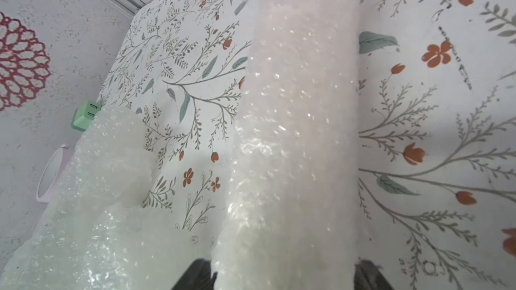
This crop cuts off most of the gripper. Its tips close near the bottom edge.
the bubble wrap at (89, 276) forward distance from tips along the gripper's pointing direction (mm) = 42
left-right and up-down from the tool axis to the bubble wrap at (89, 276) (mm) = left 115 and down 59
